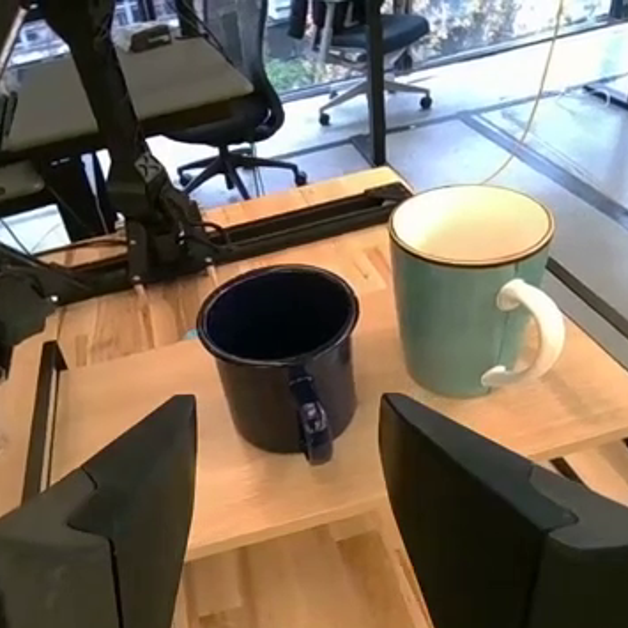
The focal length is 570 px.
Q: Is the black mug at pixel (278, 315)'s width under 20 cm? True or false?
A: true
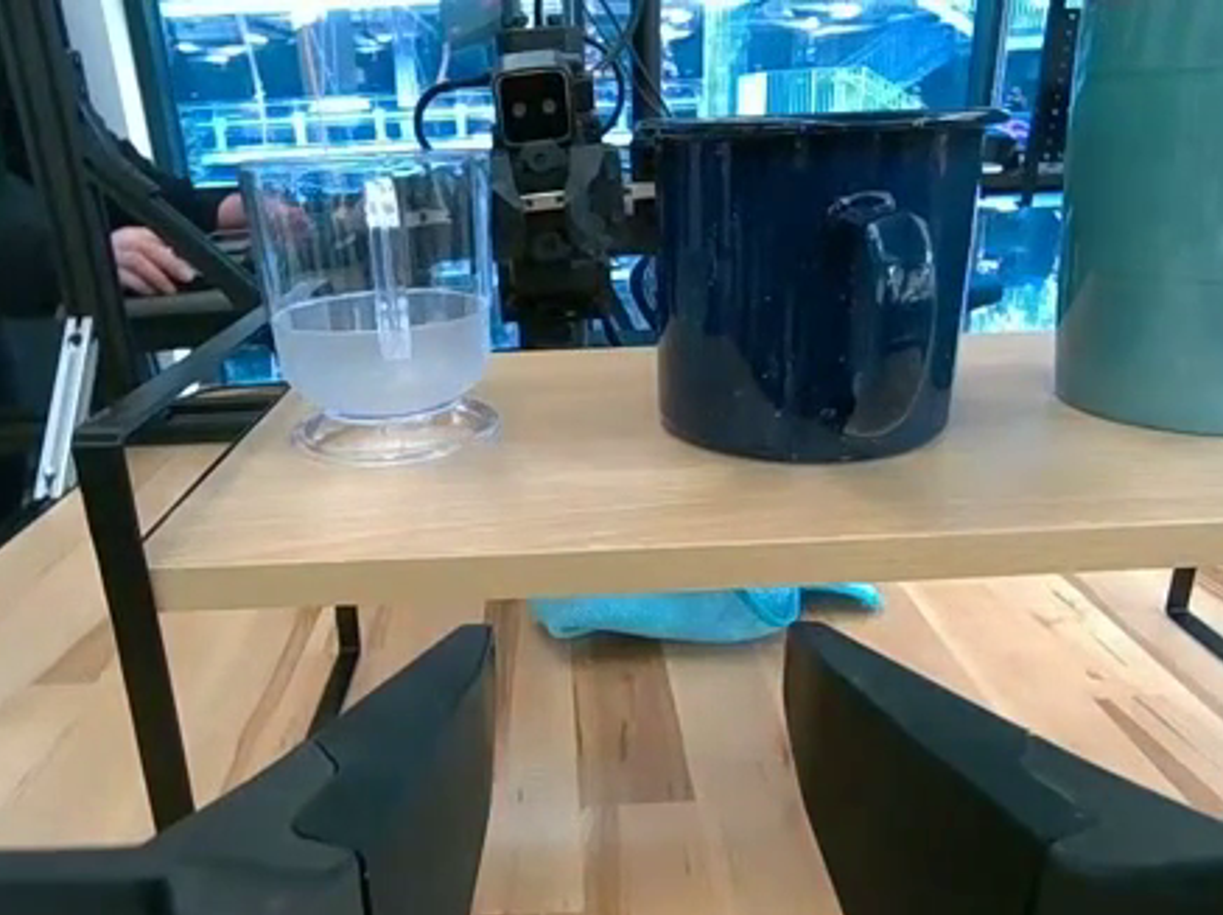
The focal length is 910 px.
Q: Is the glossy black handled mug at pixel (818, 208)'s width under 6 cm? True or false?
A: false
